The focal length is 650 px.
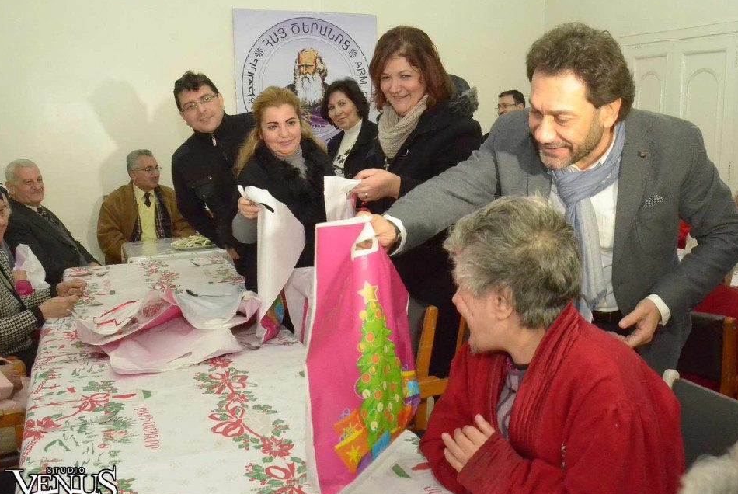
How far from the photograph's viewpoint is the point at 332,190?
6.77 ft

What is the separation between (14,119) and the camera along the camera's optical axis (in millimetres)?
5445

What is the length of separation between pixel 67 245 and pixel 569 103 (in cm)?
431

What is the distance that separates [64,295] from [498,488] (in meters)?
2.43

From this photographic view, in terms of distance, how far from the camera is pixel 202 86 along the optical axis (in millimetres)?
3979

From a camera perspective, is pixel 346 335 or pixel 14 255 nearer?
pixel 346 335

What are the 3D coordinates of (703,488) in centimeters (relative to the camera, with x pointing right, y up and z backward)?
(37, -27, -72)

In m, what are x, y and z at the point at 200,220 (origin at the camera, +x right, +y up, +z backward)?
(-1.07, 0.17, -4.13)

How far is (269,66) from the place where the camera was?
613cm

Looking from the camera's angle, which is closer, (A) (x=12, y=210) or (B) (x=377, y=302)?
(B) (x=377, y=302)

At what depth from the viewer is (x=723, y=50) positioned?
5.31 meters

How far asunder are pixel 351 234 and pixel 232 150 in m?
2.79

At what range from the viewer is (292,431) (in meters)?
1.57

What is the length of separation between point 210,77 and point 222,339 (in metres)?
4.45

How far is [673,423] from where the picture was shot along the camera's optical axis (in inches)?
47.0

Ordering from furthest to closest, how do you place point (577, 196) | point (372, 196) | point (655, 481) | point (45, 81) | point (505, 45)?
point (505, 45) → point (45, 81) → point (372, 196) → point (577, 196) → point (655, 481)

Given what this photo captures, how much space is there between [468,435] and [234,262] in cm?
222

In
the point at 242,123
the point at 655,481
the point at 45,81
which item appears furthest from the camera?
the point at 45,81

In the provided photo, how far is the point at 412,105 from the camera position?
2459mm

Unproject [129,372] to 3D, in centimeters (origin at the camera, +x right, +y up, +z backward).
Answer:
(-72, -37, -193)

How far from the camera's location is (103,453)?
1.46 meters

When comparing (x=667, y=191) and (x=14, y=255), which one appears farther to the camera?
(x=14, y=255)

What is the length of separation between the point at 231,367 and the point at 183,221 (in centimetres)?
401
